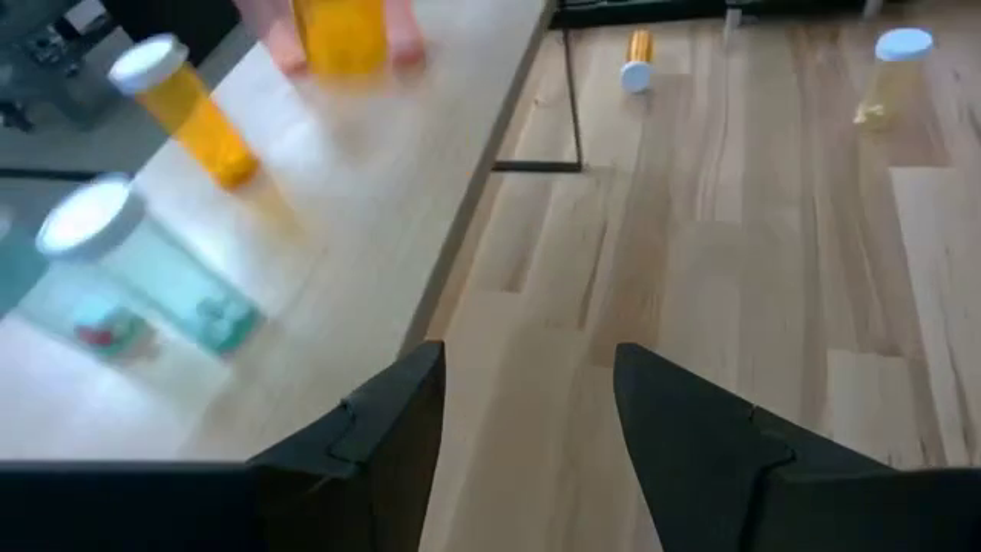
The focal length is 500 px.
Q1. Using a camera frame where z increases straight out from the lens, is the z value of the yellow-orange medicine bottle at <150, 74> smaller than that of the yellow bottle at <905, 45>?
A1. yes

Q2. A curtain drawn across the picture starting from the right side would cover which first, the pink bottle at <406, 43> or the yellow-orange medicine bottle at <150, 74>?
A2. the pink bottle

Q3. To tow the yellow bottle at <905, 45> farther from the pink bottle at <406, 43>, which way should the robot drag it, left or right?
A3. right

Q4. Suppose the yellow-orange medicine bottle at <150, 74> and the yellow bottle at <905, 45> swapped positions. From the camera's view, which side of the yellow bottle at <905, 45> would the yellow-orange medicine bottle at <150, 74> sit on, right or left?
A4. right

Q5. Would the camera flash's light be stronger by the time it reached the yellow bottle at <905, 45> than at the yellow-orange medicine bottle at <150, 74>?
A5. no

